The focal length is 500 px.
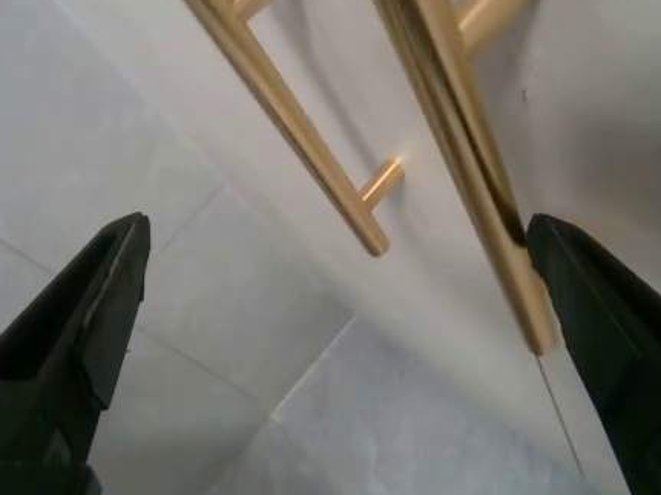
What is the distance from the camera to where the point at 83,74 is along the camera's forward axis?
1.551 feet

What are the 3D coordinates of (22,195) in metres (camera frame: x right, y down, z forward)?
(-0.308, -0.052, 0.486)

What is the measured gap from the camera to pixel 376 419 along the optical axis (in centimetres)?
76.4

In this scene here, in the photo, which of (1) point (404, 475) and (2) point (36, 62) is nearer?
(2) point (36, 62)

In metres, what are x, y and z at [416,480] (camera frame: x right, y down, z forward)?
(0.116, 0.317, 0.693)

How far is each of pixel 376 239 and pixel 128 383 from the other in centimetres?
56.0

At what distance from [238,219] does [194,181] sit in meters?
0.086

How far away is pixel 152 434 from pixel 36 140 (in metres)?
0.449

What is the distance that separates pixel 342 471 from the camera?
749 mm

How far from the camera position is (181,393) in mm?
718

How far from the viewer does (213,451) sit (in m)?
0.809

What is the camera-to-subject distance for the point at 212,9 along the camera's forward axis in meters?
0.132

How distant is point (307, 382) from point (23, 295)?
1.560 ft

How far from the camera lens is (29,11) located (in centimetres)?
41.4

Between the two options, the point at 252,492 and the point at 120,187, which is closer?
the point at 120,187

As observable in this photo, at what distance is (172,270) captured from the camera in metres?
0.625

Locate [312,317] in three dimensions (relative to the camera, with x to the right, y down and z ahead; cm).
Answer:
(-3.1, 11.4, 81.5)

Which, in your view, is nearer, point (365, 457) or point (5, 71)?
point (5, 71)

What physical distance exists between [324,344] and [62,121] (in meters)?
0.537

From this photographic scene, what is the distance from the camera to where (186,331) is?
67.9cm

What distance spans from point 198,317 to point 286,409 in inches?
10.52
